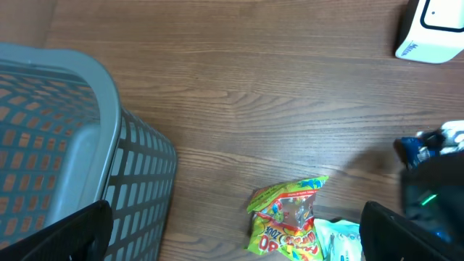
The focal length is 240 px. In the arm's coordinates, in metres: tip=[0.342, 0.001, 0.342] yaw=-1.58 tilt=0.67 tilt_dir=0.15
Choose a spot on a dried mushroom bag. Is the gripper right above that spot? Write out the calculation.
Dried mushroom bag: at (280, 204)
Where the gripper would land: (255, 187)
Gap right in the picture ≈ 0.043 m
Gap up in the picture ≈ -0.024 m
Picture right, in the arm's axes = (cos(yaw), sin(yaw)) = (cos(-1.58), sin(-1.58)) = (-0.009, -1.000)
Picture up, in the arm's axes = (-sin(yaw), cos(yaw)) = (1.000, -0.009)
Move = gap right * picture right + gap up * picture up = 0.043 * (-0.009, -1.000) + (-0.024) * (1.000, -0.009) = (-0.024, -0.043) m
New position = tip + move = (0.342, 0.001) + (-0.024, -0.043) = (0.318, -0.042) m
Length of the move = sqrt((-0.024)^2 + (-0.043)^2) = 0.049 m
Lined up (within 0.02 m)? 0.049 >= 0.02, so no
